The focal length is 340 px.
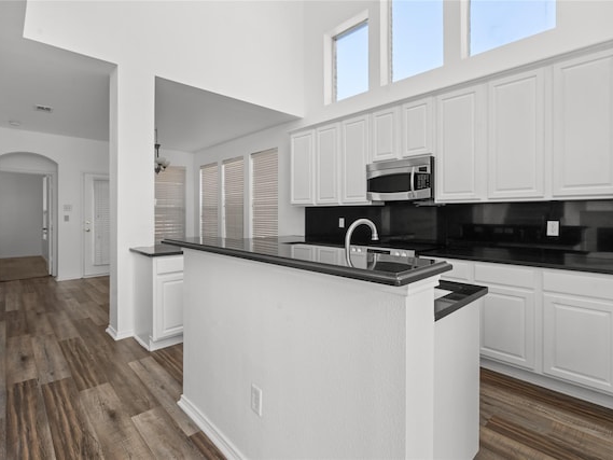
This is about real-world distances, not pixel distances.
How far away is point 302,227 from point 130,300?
8.20ft

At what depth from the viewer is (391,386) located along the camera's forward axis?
3.14ft

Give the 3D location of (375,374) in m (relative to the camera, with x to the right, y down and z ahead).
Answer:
(0.20, 0.42, 1.00)

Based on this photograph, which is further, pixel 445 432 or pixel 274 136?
pixel 274 136

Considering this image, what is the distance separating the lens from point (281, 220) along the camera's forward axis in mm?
5424

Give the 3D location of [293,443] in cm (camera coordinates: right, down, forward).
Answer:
(-5, 80, 129)

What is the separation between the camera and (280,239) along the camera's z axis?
4330 mm

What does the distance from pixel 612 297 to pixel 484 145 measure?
1.46 meters

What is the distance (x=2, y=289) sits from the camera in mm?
5508

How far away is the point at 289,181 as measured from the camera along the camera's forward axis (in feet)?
17.1

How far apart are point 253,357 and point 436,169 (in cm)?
251

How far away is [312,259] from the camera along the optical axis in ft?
3.72

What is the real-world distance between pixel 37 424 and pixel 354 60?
14.8ft

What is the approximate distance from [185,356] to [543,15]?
366cm

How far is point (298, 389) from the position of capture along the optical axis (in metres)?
1.26

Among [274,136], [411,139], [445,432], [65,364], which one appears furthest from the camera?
[274,136]

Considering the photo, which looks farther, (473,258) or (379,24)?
(379,24)

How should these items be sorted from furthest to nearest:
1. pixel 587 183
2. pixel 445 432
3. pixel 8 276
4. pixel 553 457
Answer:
pixel 8 276
pixel 587 183
pixel 553 457
pixel 445 432

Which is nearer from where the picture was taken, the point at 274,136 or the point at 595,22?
the point at 595,22

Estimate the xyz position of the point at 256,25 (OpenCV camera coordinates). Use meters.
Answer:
(-0.62, -2.57, 4.35)

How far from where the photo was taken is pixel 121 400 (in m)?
2.19

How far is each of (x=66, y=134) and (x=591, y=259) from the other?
7.49 m

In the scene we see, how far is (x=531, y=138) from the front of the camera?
2.56 metres
